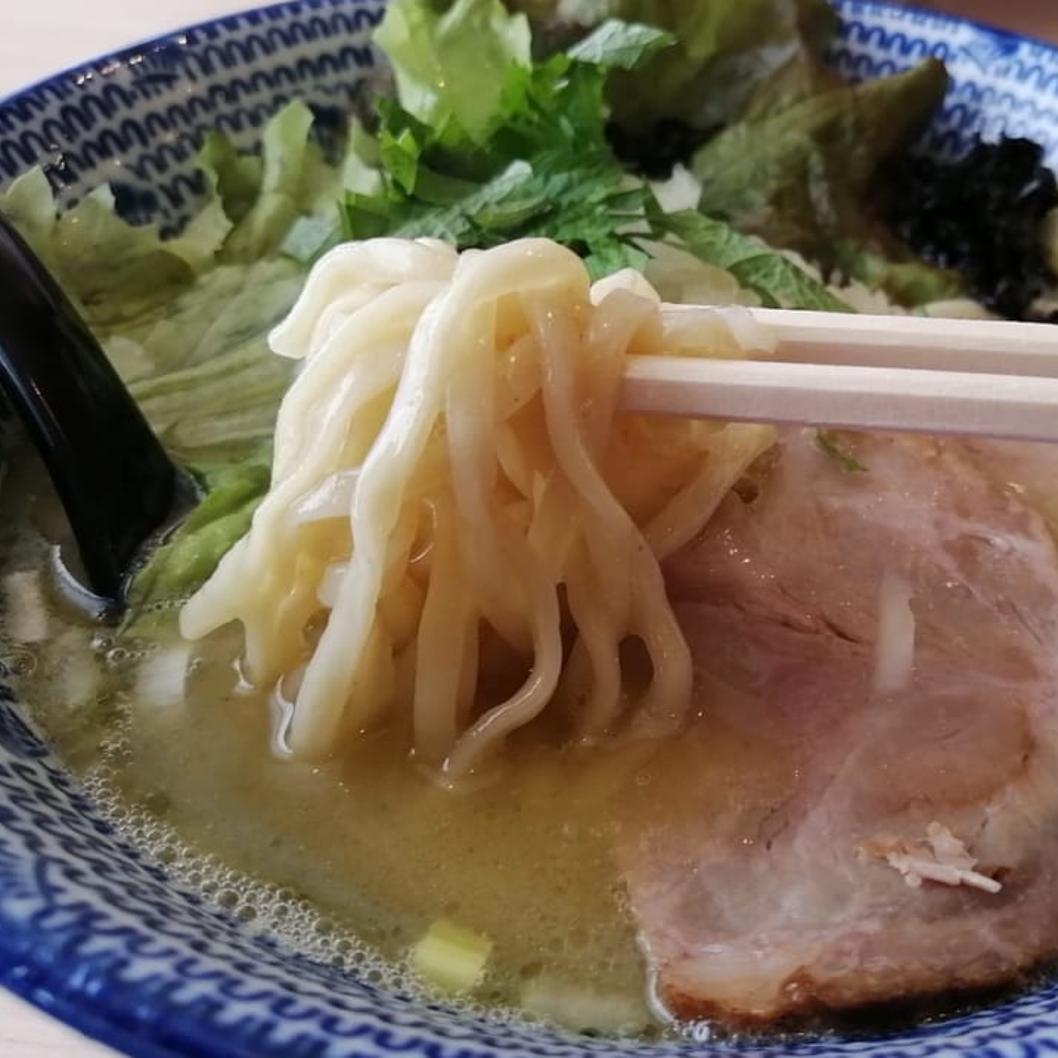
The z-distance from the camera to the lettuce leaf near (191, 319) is 28 cm.
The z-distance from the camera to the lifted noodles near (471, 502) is 22 cm.
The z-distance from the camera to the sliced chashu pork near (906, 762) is 22 cm.
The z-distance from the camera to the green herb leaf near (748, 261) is 27 cm.
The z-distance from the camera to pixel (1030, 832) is 22 cm.
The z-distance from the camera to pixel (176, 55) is 29 cm.
